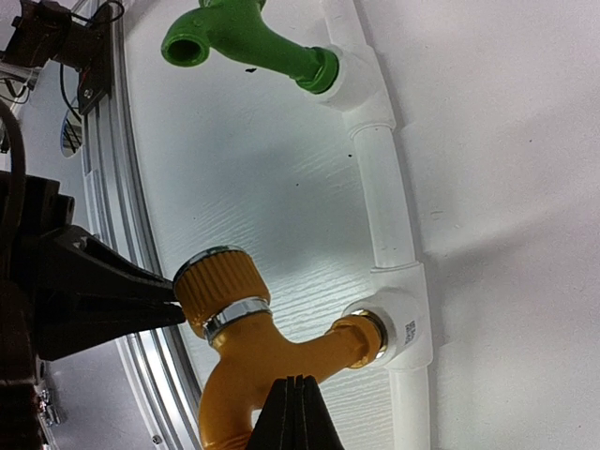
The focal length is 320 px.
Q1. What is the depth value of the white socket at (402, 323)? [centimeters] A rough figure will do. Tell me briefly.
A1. Approximately 16 centimeters.

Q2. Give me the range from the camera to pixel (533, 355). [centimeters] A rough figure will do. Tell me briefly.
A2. Roughly 16 centimeters.

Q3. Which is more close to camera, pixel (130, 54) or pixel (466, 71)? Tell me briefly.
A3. pixel (466, 71)

